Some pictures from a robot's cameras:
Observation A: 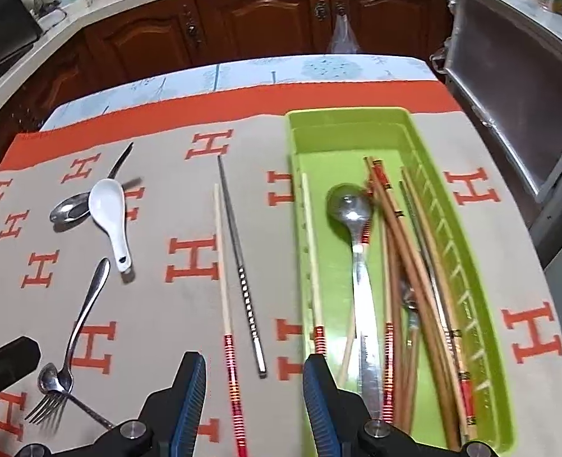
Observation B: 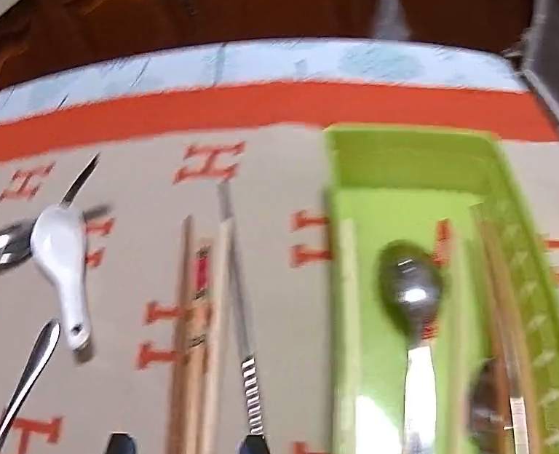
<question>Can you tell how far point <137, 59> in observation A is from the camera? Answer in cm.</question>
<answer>Point <137, 59> in observation A sits about 91.0 centimeters away.</answer>
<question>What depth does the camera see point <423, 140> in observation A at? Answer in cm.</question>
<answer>About 27.4 centimeters from the camera.</answer>
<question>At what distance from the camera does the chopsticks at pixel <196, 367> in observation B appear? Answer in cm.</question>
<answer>The chopsticks at pixel <196, 367> in observation B sits about 22.3 centimeters away.</answer>
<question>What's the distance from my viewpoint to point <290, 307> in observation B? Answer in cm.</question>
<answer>About 24.7 centimeters.</answer>
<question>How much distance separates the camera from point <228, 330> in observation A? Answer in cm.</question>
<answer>23.0 centimeters or so.</answer>
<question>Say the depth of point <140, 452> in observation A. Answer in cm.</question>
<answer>Roughly 6.2 centimeters from the viewpoint.</answer>
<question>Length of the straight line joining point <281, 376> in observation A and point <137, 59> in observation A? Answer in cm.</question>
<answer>roughly 103.8 centimeters</answer>
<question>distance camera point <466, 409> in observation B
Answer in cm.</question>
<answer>19.3 centimeters from the camera.</answer>
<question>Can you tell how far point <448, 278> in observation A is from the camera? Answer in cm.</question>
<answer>Its depth is about 22.9 centimeters.</answer>
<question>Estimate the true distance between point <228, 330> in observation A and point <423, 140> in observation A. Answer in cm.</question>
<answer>My estimate is 22.2 centimeters.</answer>
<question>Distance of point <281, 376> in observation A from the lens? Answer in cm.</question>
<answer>Estimated at 20.8 centimeters.</answer>
